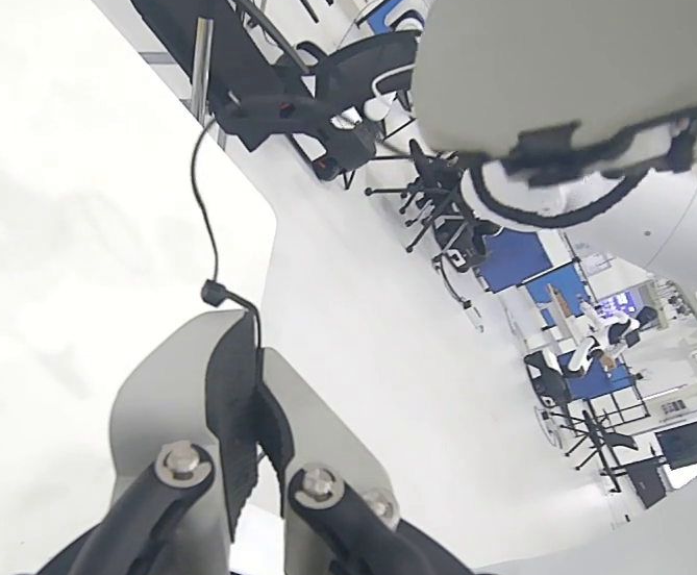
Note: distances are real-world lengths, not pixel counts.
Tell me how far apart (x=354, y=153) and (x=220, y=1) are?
58.54 inches

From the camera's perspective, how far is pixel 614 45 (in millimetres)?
87

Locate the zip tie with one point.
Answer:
[200,145]

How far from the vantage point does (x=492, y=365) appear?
4467 millimetres

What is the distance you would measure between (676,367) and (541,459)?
2.177 m

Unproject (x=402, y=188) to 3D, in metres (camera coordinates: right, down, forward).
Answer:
(0.389, -0.730, 3.972)

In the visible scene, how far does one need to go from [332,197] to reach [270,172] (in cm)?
62.7

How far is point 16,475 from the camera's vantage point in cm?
25.4

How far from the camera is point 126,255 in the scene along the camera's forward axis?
0.426 m

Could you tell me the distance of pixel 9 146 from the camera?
364mm

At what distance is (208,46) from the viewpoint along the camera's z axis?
106.7cm

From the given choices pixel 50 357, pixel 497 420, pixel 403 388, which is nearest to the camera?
pixel 50 357

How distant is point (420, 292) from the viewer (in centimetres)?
375.7

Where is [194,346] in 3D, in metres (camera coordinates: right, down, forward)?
(-0.034, 0.013, 0.107)

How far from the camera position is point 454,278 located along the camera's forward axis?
15.419 feet

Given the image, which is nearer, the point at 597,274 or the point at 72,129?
the point at 72,129

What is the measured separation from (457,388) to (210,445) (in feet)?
11.895

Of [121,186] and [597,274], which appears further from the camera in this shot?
[597,274]
